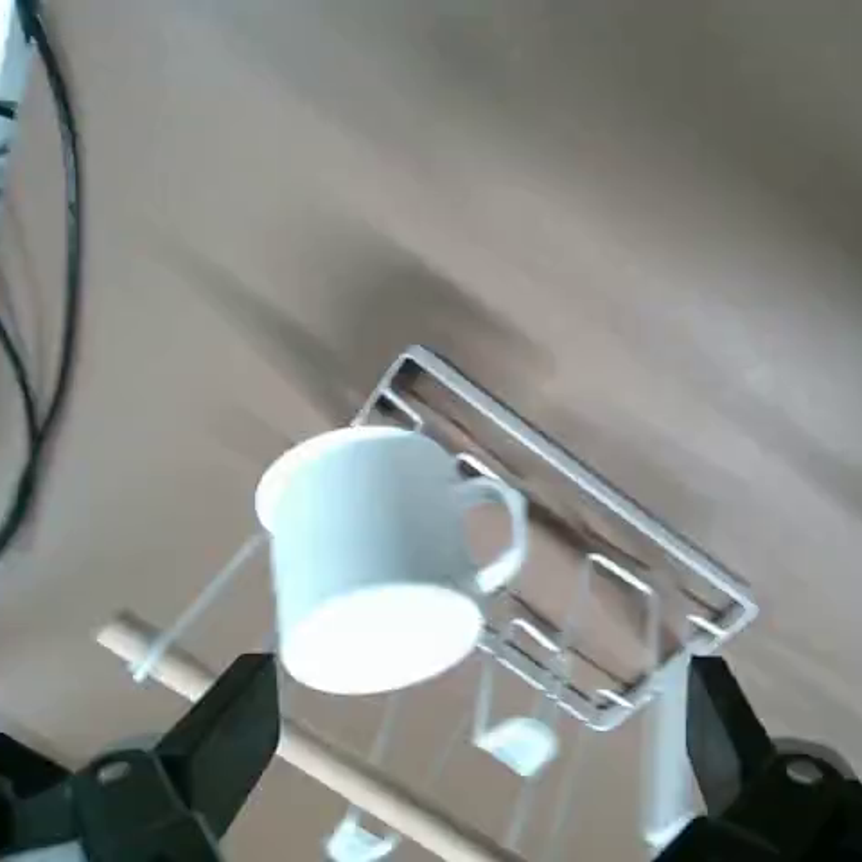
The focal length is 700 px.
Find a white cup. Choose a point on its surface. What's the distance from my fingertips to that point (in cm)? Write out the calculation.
Where the fingertips would meet: at (487, 667), depth ≈ 15.6 cm
White cup: at (378, 561), depth ≈ 21.3 cm
Ahead = object depth - fingertip depth = 21.3 - 15.6 = 5.7 cm
Right of the fingertips ≈ -3.6 cm
Down from the fingertips ≈ -1.4 cm
Distance = √(ahead² + right² + down²) = √(5.7² + (-3.6)² + (-1.4)²) = 6.9 cm
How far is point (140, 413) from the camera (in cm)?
40.1
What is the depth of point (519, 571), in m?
0.40
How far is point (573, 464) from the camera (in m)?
0.36
